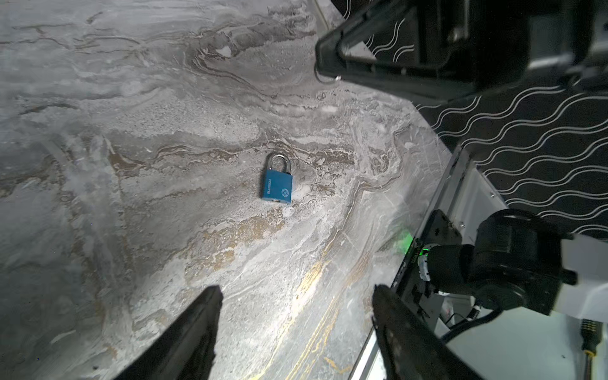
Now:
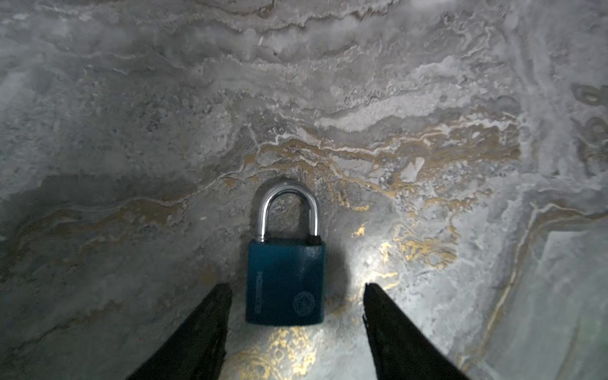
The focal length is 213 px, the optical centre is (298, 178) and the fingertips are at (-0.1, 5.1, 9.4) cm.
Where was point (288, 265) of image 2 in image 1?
[281, 178]
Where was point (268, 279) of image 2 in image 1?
[273, 182]
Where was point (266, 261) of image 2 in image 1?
[273, 175]
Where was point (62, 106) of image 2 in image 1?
[188, 106]
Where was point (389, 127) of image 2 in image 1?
[314, 145]
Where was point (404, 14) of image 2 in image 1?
[319, 111]
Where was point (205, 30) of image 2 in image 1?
[251, 96]
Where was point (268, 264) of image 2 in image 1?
[273, 176]
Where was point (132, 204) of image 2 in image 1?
[214, 150]
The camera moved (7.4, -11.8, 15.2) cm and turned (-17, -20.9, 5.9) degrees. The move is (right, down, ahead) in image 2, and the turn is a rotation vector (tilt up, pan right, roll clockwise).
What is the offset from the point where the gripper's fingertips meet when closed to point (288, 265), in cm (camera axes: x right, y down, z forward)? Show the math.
Match in image 1: (281, 178)
Lens distortion: small
Without the rotation = (281, 178) rotated by (17, 20.9, -5.9) degrees = (359, 109)
Shift in y = 109 - 265 = -156 px
Pixels from centre = 109 - 178 = -69 px
Depth = (focal length * move down - pixels from centre * move ahead) / shift = (213 * (-11.8) - (-69) * 15.2) / (-156) = (-2513.4 - (-1048.8)) / (-156) = -1464.6 / (-156) = 9.4 cm
Right of the camera ~ -0.4 cm
Down from the camera ~ 3.6 cm
From the fingertips = (right, down, depth) - fingertips = (-0.4, 3.6, 9.4) - (-0.1, 5.1, 9.4) = (-0.3, -1.5, 0.0) cm
Between the fingers? maybe
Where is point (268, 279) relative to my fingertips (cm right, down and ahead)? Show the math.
Match in image 1: (273, 182)
Lens distortion: small
Without the rotation = (273, 182) rotated by (17, 20.9, -5.9) degrees = (350, 114)
Shift in y = 114 - 279 = -165 px
Pixels from centre = 114 - 178 = -64 px
Depth = (focal length * move down - pixels from centre * move ahead) / shift = (213 * (-11.8) - (-64) * 15.2) / (-165) = (-2513.4 - (-972.8)) / (-165) = -1540.6 / (-165) = 9.3 cm
Right of the camera ~ -1.3 cm
Down from the camera ~ 4.2 cm
From the fingertips = (right, down, depth) - fingertips = (-1.3, 4.2, 9.3) - (-0.1, 5.1, 9.4) = (-1.2, -0.9, -0.1) cm
Between the fingers? yes
